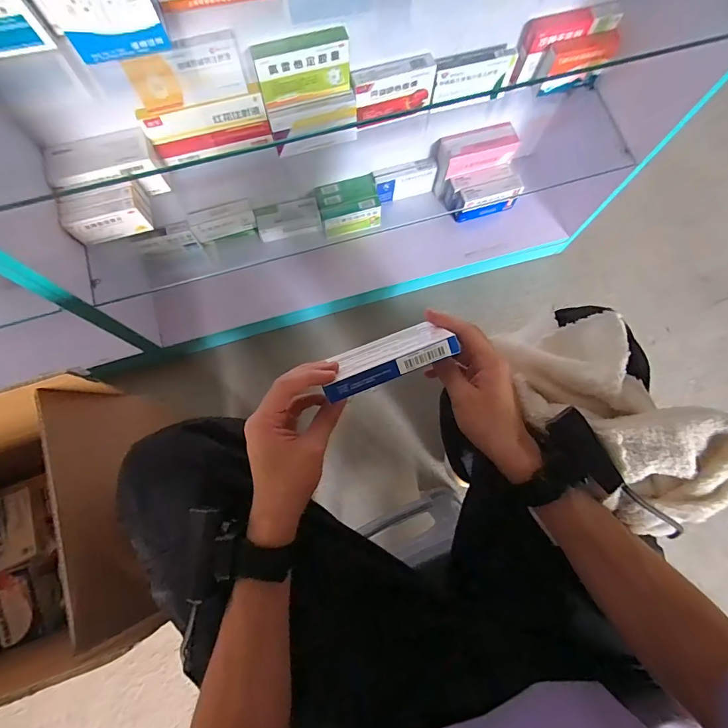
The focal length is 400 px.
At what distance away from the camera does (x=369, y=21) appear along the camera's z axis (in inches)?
22.02

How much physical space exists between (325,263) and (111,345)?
541mm

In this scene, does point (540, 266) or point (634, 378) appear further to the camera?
point (540, 266)

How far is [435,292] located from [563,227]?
347 mm

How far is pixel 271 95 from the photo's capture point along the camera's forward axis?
0.611 m

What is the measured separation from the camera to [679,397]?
1.058 meters

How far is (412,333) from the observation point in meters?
0.391

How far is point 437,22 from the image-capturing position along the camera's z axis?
59.4cm

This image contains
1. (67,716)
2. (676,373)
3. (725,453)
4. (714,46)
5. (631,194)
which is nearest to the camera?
(725,453)

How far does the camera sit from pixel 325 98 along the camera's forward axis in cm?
65.0

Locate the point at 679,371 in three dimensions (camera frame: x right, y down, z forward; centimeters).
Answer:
(83.1, 2.0, 104.9)

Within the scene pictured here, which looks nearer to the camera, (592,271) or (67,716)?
(67,716)

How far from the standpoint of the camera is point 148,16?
0.432 metres

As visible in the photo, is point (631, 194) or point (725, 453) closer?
point (725, 453)

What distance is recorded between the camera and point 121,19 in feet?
1.409

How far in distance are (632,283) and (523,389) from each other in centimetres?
91.3

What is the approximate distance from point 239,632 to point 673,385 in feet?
3.946

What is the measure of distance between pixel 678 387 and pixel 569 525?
38.49 inches

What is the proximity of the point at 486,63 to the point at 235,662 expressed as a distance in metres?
0.879

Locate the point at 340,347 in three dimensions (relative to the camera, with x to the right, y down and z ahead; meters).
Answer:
(-0.058, -0.042, 0.981)

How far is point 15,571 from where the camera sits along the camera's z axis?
70.1cm

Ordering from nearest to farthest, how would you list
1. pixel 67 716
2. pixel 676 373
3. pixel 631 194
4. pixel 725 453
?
pixel 725 453 < pixel 67 716 < pixel 631 194 < pixel 676 373

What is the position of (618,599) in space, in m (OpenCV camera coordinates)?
(0.210, 0.194, 0.328)
